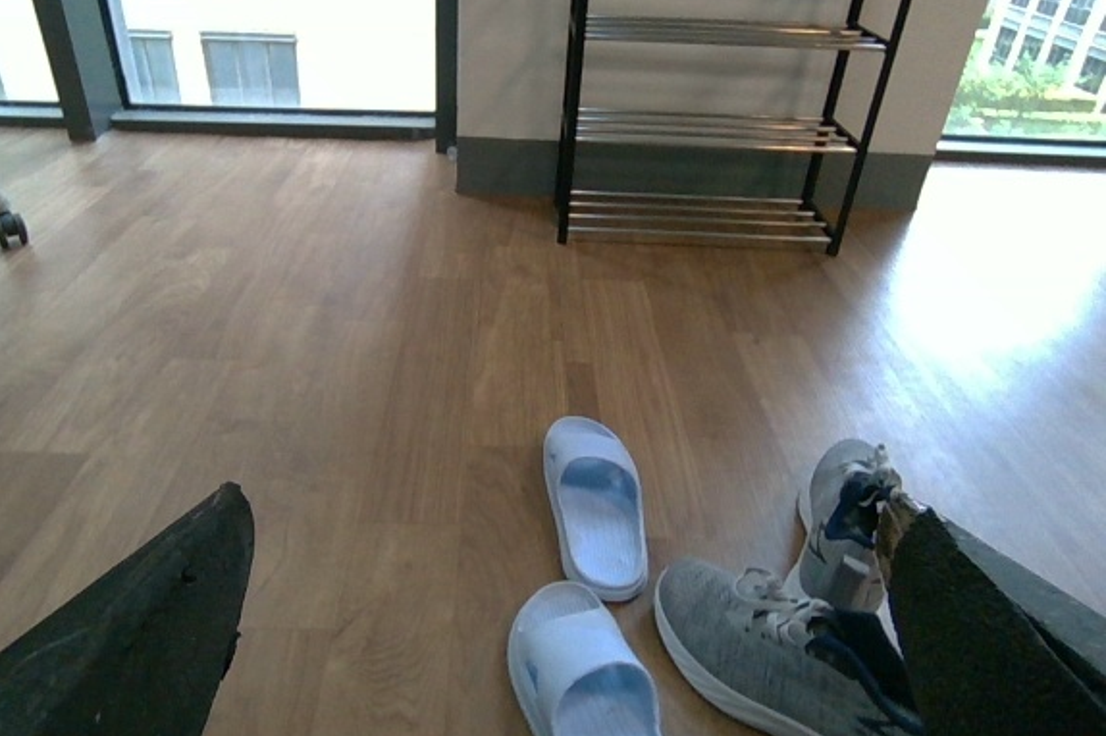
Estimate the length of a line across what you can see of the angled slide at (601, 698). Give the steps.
Actual size ~ 9.9 cm
Endpoints: (531, 731), (651, 676)
Size in pixels = sqrt((651 - 531)**2 + (731 - 676)**2) = 132 px
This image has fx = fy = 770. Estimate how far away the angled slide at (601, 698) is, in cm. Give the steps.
Distance from the camera = focal length * actual size / size in pixels = 770 * 9.9 / 132 = 57.8 cm
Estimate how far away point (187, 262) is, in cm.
127.8
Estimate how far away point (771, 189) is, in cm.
150.3
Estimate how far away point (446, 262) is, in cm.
127.1
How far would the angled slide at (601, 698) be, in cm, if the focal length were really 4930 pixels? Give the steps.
Distance from the camera = focal length * actual size / size in pixels = 4930 * 9.9 / 132 = 369.8 cm
